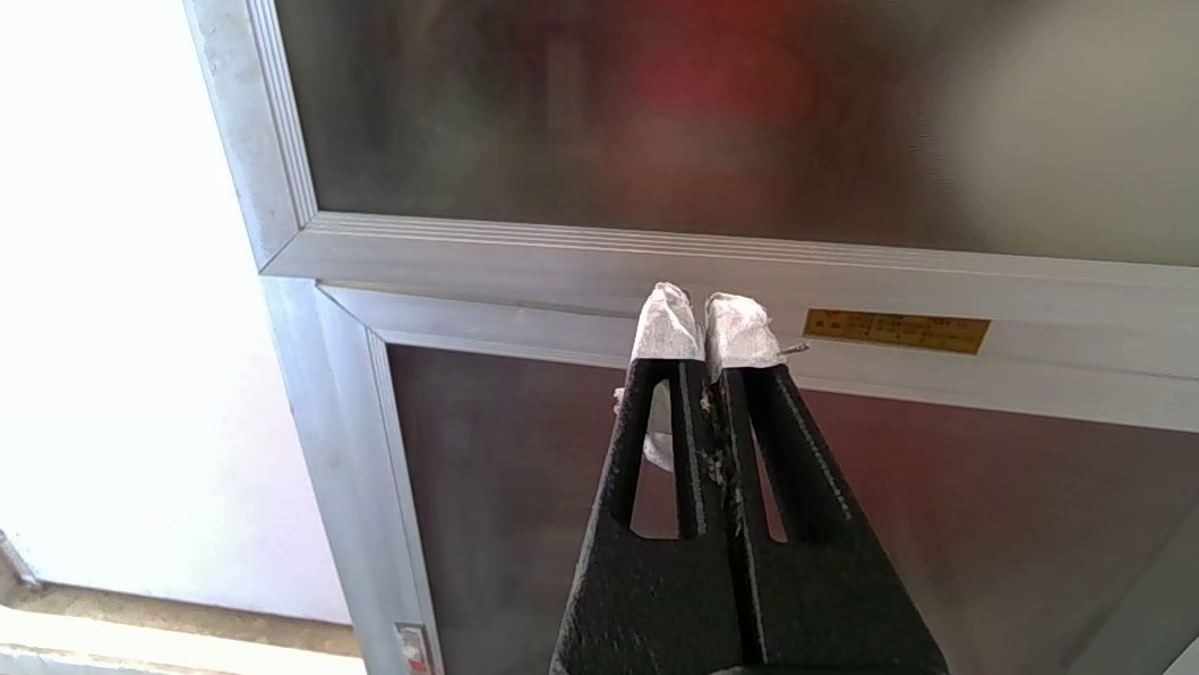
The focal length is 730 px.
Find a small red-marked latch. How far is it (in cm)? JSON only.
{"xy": [412, 650], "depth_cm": 60.4}
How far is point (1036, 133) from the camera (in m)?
0.320
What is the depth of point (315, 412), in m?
0.448
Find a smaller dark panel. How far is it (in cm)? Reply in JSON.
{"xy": [987, 522], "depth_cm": 44.6}
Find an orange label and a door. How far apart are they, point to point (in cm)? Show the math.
Orange label: at (893, 330), depth ≈ 36.4 cm
Door: at (648, 79), depth ≈ 32.4 cm
Offset in the image plane ≈ 16.6 cm
Depth offset = 36.4 - 32.4 = 4.0 cm
Straight-line distance = √(offset in the image plane² + depth offset²) = √(16.6² + 4.0²) = 17.1 cm
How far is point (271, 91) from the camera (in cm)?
33.4
